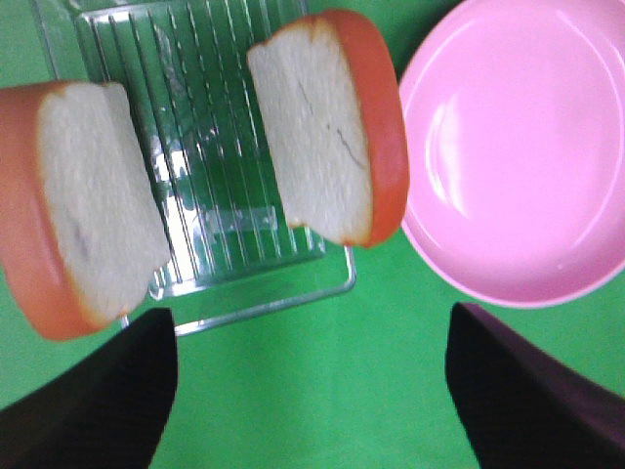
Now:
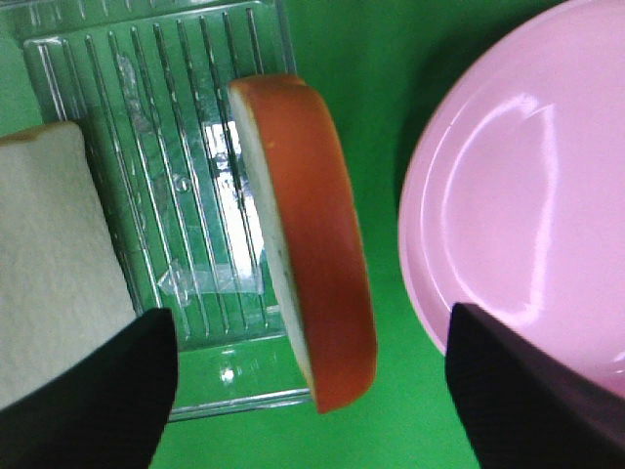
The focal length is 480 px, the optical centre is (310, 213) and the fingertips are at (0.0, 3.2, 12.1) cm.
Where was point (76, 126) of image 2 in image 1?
[122, 86]
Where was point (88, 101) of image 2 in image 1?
[130, 67]
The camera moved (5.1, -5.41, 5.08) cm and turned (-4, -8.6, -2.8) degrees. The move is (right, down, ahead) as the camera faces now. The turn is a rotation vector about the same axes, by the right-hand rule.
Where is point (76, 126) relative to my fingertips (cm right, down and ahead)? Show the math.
Same point in image 1: (122, 86)
Lens distortion: small
Without the rotation = (122, 86) rotated by (4, 8.6, 2.8) degrees = (205, 49)
Parallax in x = 205 − 76 = 129 px
Pixels from centre = 205 − 310 = -105 px
Depth = (focal length × move right − pixels from centre × move ahead) / parallax = (480 × 5.1 − (-105) × 5.08) / 129 = (2448 − (-533.4)) / 129 = 2981.4 / 129 = 23.1 cm
Right of the camera ≈ -11.1 cm
Down from the camera ≈ -4.1 cm
Offset = (right, down, depth) − fingertips = (-11.1, -4.1, 23.1) − (0.0, 3.2, 12.1) = (-11.1, -7.3, 11.0) cm
If I closed now, would that point be between the fingertips? no
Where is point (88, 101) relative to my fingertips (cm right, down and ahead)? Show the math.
Same point in image 1: (130, 67)
Lens distortion: small
Without the rotation = (130, 67) rotated by (4, 8.6, 2.8) degrees = (213, 30)
Parallax in x = 213 − 88 = 125 px
Pixels from centre = 213 − 310 = -97 px
Depth = (focal length × move right − pixels from centre × move ahead) / parallax = (480 × 5.1 − (-97) × 5.08) / 125 = (2448 − (-492.76)) / 125 = 2940.76 / 125 = 23.5 cm
Right of the camera = (x − centre x) × depth / focal length = (88 − 310) × 23.5 / 480 = -10.9 cm
Down from the camera = (y − centre y) × depth / focal length = (101 − 213) × 23.5 / 480 = -5.5 cm
Offset = (right, down, depth) − fingertips = (-10.9, -5.5, 23.5) − (0.0, 3.2, 12.1) = (-10.9, -8.7, 11.4) cm
If I closed now, would that point be between the fingertips? no
